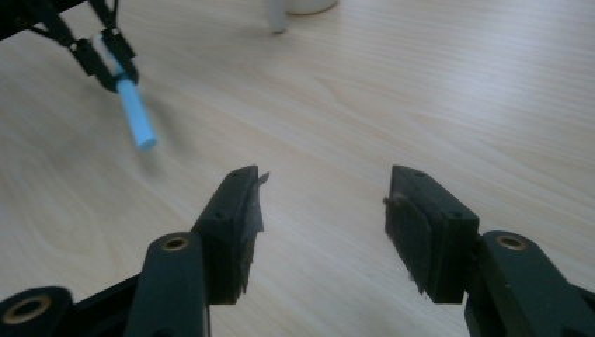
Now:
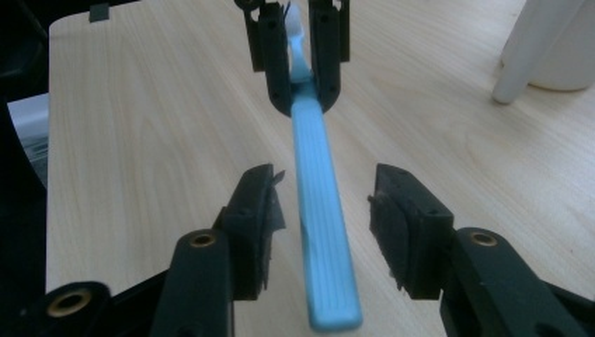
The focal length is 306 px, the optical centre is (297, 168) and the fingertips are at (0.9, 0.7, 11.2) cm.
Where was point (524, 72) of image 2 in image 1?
[277, 5]
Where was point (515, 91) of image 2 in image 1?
[280, 21]
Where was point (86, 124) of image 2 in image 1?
out of view
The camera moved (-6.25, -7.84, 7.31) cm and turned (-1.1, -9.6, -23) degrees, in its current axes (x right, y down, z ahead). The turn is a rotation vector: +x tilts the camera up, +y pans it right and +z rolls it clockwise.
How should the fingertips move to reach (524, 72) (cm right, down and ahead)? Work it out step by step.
In image 1: (277, 5)
Lens distortion: small
With the camera's turn undone = (277, 5) rotated by (1.1, 9.6, 23) degrees = (396, 10)
Parallax in x = 396 − 524 = -128 px
Pixels from centre = 396 − 297 = 99 px
Depth = (focal length × move right − pixels from centre × move ahead) / parallax = (306 × (-6.25) − 99 × 7.31) / (-128) = (-1912.5 − 723.69) / (-128) = -2636.19 / (-128) = 20.6 cm
Right of the camera ≈ 15.5 cm
Down from the camera ≈ -6.5 cm
From the fingertips = (right, down, depth) − fingertips = (15.5, -6.5, 20.6) − (0.9, 0.7, 11.2) = (14.6, -7.2, 9.4) cm
Would the fingertips close on that exact spot? no
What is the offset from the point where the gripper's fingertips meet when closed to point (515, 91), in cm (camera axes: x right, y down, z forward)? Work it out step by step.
In image 1: (280, 21)
Lens distortion: small
With the camera's turn undone = (280, 21) rotated by (1.1, 9.6, 23) degrees = (392, 26)
Parallax in x = 392 − 515 = -123 px
Pixels from centre = 392 − 297 = 95 px
Depth = (focal length × move right − pixels from centre × move ahead) / parallax = (306 × (-6.25) − 95 × 7.31) / (-123) = (-1912.5 − 694.45) / (-123) = -2606.95 / (-123) = 21.2 cm
Right of the camera ≈ 15.3 cm
Down from the camera ≈ -5.3 cm
From the fingertips = (right, down, depth) − fingertips = (15.3, -5.3, 21.2) − (0.9, 0.7, 11.2) = (14.4, -6.0, 10.0) cm
Would the fingertips close on that exact spot? no
